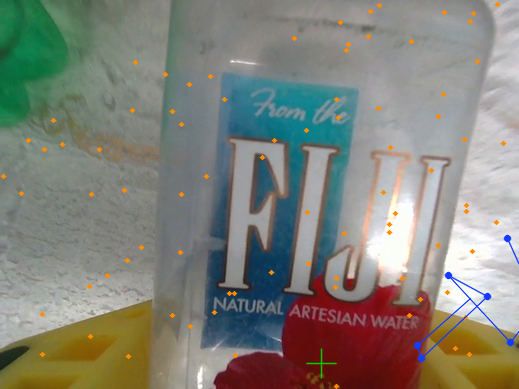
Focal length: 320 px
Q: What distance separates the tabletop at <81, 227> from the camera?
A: 13.2 cm.
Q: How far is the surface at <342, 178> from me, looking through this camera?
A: 5.6 cm.
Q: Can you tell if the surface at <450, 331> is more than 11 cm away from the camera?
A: No.
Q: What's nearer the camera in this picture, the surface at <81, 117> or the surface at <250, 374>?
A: The surface at <250, 374>.
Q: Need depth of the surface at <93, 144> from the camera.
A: 12.6 cm.
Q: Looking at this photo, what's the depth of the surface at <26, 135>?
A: 12.5 cm.
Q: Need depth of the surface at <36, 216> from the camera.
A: 13.1 cm.
